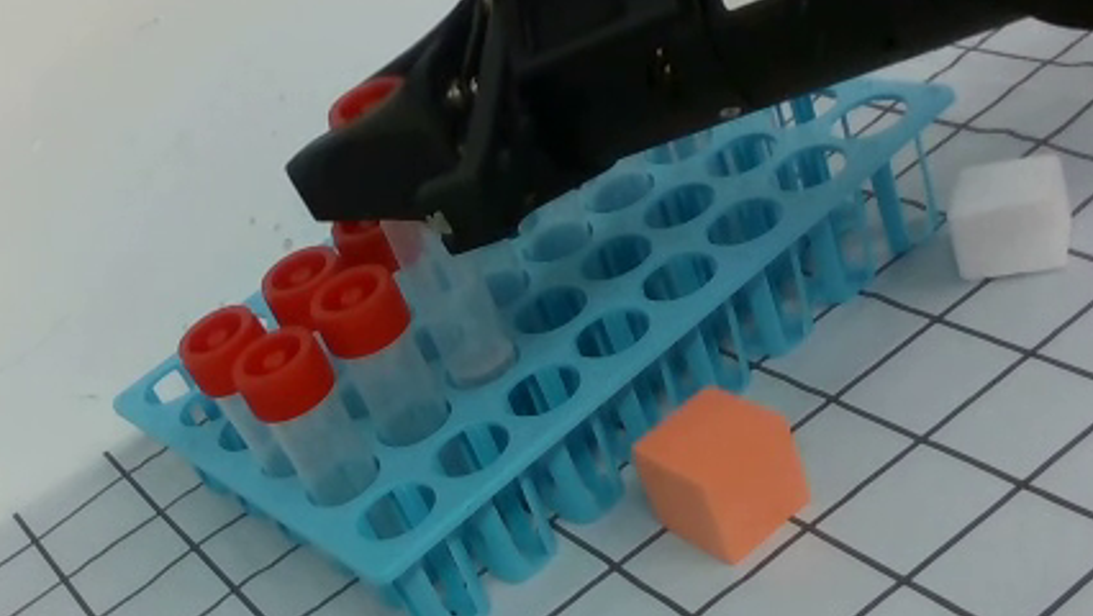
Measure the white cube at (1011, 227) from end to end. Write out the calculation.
Actual size ≈ 4.2 cm
Endpoints: (998, 160), (1021, 275)
Size in the image = √((1021 - 998)² + (275 - 160)²) = 117 px
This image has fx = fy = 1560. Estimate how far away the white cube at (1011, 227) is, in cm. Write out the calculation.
Distance from the camera = focal length × actual size / size in the image = 1560 × 4.2 / 117 = 56.0 cm
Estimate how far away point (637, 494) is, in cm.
53.8
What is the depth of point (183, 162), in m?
0.68
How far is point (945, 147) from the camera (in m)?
0.63
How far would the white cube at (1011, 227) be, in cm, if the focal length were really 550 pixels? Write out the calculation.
Distance from the camera = focal length × actual size / size in the image = 550 × 4.2 / 117 = 19.7 cm
